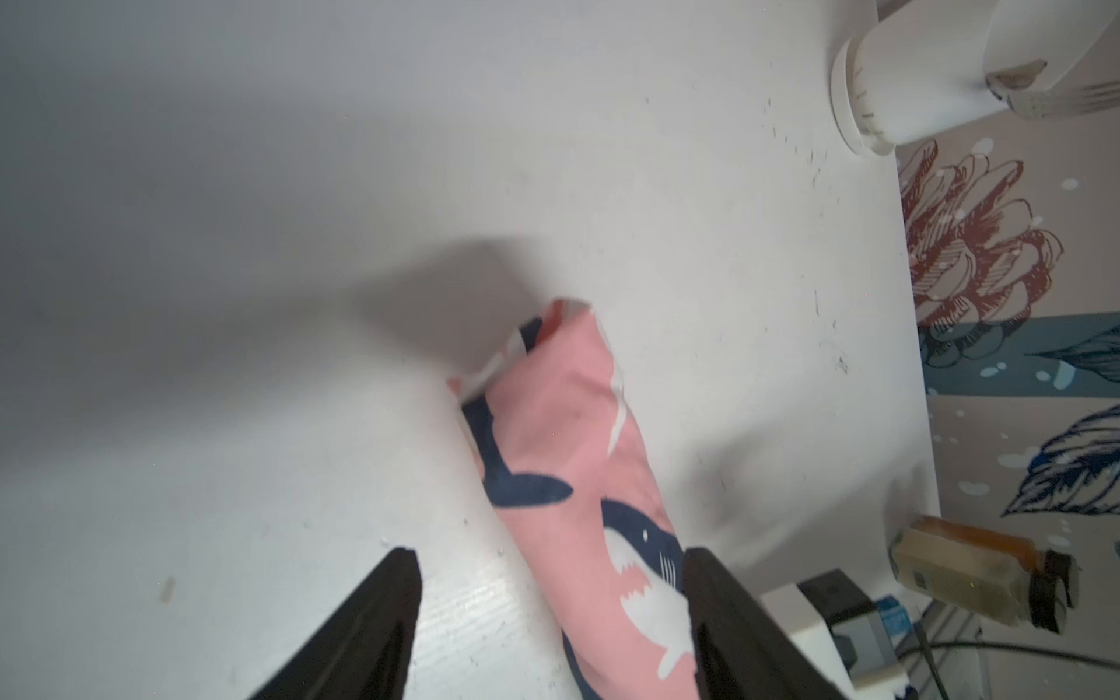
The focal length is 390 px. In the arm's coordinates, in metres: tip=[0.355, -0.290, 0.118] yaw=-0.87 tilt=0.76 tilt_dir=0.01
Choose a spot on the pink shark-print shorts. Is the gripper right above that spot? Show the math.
Pink shark-print shorts: at (550, 429)
Going straight down, the gripper lands at: (440, 478)
Error right in the image ≈ 0.024 m
Error up in the image ≈ 0.025 m
Image right, in the arm's axes = (cos(yaw), sin(yaw)) = (cos(-0.87), sin(-0.87)) = (0.645, -0.764)
Image up, in the arm's axes = (-sin(yaw), cos(yaw)) = (0.764, 0.645)
Move = error right · image right + error up · image up = 0.024 · (0.645, -0.764) + 0.025 · (0.764, 0.645) = (0.035, -0.002) m
New position = tip + move = (0.355, -0.290) + (0.035, -0.002) = (0.390, -0.292) m
Length of the move = √(0.035² + (-0.002)²) = 0.035 m
Lined up (within 0.02 m)? 0.035 ≥ 0.02, so no
